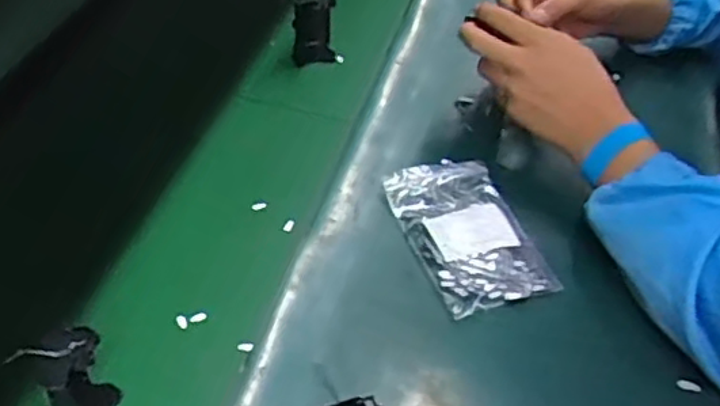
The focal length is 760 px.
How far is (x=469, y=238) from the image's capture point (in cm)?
61.0

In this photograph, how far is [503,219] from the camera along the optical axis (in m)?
0.631

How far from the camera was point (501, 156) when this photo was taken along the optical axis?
717 mm

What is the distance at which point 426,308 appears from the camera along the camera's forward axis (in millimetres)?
582

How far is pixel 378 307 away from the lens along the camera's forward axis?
58.2 centimetres

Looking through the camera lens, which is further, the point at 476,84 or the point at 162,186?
the point at 162,186

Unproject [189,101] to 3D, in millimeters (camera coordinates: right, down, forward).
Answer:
(-191, -114, 856)

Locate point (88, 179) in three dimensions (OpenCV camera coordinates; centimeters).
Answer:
(-30.7, -2.6, 86.7)

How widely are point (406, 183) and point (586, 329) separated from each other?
0.615 feet

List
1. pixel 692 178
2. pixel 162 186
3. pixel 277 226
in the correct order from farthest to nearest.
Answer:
1. pixel 162 186
2. pixel 277 226
3. pixel 692 178

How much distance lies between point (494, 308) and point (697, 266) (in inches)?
5.81

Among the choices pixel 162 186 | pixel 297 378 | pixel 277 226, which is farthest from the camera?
pixel 162 186

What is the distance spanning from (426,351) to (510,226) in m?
0.134

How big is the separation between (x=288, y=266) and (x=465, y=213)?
152 millimetres

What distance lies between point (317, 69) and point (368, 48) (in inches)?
3.12

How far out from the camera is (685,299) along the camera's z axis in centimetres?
54.6

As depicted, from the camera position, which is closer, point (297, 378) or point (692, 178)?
point (297, 378)

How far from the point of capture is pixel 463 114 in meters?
0.730

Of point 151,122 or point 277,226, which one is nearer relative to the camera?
point 277,226

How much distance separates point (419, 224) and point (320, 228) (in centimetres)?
8.1

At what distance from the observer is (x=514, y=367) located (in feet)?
1.834

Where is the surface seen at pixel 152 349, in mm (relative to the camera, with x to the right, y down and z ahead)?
(-147, 104, 542)

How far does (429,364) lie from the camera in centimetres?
54.8
